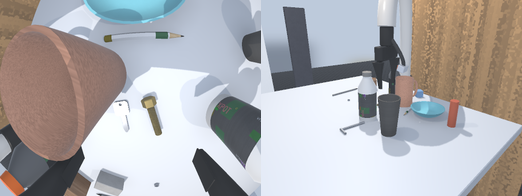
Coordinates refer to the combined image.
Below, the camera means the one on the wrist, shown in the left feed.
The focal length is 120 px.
The gripper must shift which way to line up with the mug at pixel [52, 90], left or right?
left
In the gripper frame, what is the left/right and up/down move toward the bolt at pixel [149, 105] (cm)?
1.2 cm to the right, 1.5 cm up
Check the wrist cam and decide if the hand goes up or down to aim at the block at pixel [109, 183].
down
If I want the fingers aimed exactly at the nut at pixel [156, 185], how do I shift them without going forward (cm)?
3.2 cm to the right, 16.3 cm down
Tell me whether the jaws would still fall short of the bolt at pixel [149, 105] once pushed 11 cm along their axis.
no
How close are the fingertips to the key at pixel [122, 112], distance-wise (cm)?
approx. 8.4 cm
How far ahead, along the approach direction, is the mug at pixel [52, 90] from the gripper fingers (cm)?
approx. 3.1 cm
